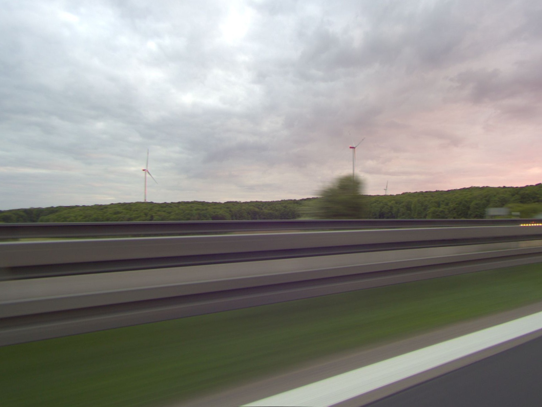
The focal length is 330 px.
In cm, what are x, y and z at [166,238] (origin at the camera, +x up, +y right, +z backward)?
(-32, -100, -323)

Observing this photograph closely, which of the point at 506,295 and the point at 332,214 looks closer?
the point at 506,295

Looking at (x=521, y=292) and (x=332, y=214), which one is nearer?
(x=521, y=292)

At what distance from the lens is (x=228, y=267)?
8252mm

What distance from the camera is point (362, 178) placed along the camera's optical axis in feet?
95.0

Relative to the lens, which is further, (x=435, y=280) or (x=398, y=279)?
(x=435, y=280)

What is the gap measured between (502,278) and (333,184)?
23.9 m

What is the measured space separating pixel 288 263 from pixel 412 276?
4.64 metres

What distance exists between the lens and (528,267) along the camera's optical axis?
24.4 feet

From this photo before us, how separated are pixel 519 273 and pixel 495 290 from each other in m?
2.12

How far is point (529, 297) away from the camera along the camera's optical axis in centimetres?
543

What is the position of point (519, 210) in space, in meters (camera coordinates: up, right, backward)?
(-0.81, 30.45, -40.32)

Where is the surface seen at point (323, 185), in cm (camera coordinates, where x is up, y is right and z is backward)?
(146, 435, -2733)

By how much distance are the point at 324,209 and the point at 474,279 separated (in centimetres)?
2072

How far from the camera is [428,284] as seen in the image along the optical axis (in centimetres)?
558

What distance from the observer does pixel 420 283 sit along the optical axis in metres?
5.45

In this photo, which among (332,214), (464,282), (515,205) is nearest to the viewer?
(464,282)

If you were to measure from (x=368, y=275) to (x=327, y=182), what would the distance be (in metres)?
23.7

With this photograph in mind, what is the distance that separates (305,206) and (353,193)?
4.23 meters

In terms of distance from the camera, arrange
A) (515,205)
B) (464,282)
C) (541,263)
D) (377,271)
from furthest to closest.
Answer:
(515,205)
(541,263)
(464,282)
(377,271)

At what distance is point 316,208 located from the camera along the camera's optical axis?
28.0 m

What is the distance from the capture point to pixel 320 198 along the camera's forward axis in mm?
27175

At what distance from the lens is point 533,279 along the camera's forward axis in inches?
254
